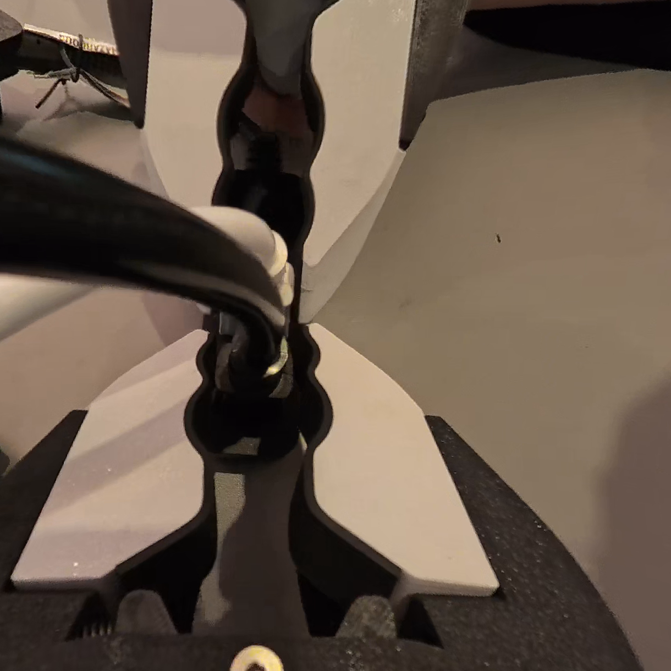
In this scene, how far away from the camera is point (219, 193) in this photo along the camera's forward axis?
12.5cm

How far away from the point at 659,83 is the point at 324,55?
0.25 metres

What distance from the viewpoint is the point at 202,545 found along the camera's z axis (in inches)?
2.62

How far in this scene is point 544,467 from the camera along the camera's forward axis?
0.638 feet

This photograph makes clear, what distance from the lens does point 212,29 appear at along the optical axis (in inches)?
4.77

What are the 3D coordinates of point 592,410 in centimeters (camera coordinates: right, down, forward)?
(10.6, 3.3, 20.9)

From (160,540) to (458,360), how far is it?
0.535 ft

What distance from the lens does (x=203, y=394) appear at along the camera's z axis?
9.6cm

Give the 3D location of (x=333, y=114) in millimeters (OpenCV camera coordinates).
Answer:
(-2, -60, 127)

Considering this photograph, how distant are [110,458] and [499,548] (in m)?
0.07

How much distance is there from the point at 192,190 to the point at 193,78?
0.03 metres

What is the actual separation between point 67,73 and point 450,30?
0.17m

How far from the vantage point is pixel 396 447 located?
0.288 ft

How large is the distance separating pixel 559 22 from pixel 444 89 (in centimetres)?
7.4

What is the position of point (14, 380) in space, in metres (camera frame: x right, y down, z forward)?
(-0.129, 0.018, 0.158)

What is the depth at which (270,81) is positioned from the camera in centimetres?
16.6

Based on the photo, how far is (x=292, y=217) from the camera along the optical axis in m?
0.20

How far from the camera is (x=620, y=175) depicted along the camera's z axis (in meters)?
0.26
